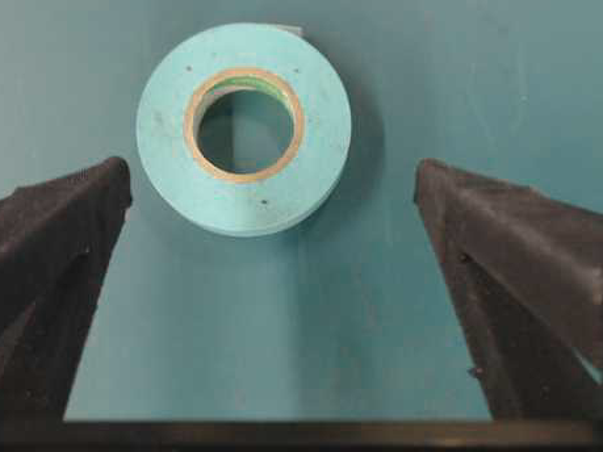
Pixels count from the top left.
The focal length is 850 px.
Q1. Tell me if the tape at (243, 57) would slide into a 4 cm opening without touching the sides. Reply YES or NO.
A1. NO.

